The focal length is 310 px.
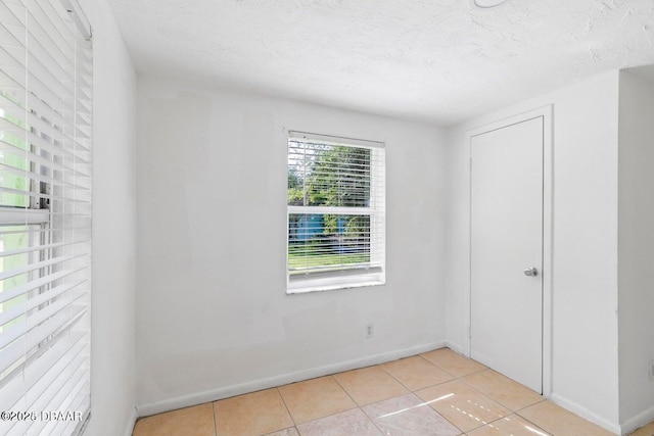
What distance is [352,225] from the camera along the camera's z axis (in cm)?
293

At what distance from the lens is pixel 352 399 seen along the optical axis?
2.34m

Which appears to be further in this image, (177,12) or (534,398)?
(534,398)

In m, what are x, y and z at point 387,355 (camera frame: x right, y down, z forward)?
(0.58, 1.31, 2.96)

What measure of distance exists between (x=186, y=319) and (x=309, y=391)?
42.9 inches

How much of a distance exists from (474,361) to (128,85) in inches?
139

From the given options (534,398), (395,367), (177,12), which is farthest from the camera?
(395,367)

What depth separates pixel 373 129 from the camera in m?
2.93

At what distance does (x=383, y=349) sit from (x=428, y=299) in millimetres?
700

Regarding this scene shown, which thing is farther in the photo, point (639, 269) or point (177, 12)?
point (639, 269)

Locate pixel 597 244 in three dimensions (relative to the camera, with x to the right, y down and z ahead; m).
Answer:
(1.80, 0.18, 2.08)

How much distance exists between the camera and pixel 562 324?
2283 mm

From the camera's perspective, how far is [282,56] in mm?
1890

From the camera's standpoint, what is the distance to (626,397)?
2.02 m

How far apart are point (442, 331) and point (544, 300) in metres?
1.15

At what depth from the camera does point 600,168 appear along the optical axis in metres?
2.07

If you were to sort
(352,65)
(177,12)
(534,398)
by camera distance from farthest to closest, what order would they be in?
1. (534,398)
2. (352,65)
3. (177,12)

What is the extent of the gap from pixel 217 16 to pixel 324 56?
64cm

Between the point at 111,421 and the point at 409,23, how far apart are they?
2463mm

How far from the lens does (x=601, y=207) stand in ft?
6.75

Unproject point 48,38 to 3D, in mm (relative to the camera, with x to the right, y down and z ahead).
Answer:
(-805, -520, 903)

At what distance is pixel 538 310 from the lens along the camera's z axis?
2.43 meters
